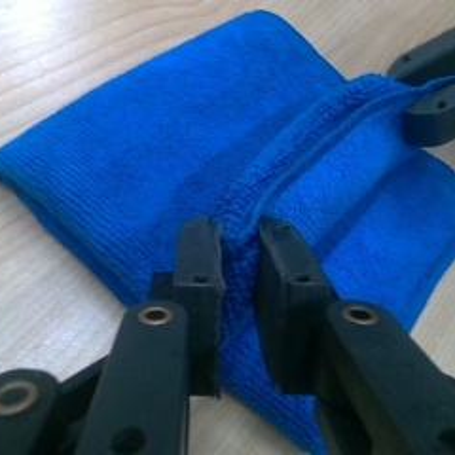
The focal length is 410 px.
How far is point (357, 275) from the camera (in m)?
0.144
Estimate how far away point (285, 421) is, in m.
0.105
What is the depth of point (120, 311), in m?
0.138
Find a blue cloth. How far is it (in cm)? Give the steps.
Position in the image: (232, 133)
Edges: (129, 71), (417, 310)
Size in pixels = √((417 − 129)² + (310 − 71)²) = 374 px
True size ≈ 14.4 cm
Depth = focal length × true size ÷ size in pixels = 410 × 14.4 ÷ 374 = 15.8 cm
